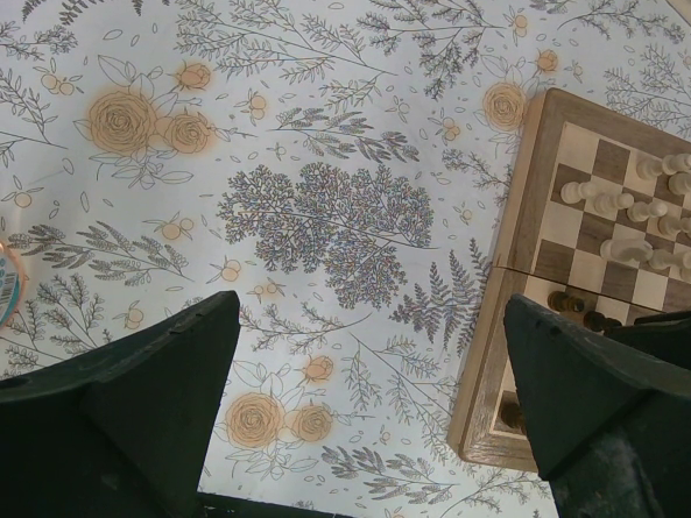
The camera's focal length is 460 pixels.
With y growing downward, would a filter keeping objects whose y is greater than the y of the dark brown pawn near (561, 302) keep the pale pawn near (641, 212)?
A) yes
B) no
B)
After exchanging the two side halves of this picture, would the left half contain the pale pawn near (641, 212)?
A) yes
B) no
A)
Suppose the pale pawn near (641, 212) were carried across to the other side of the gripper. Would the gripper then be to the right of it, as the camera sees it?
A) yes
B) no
A)
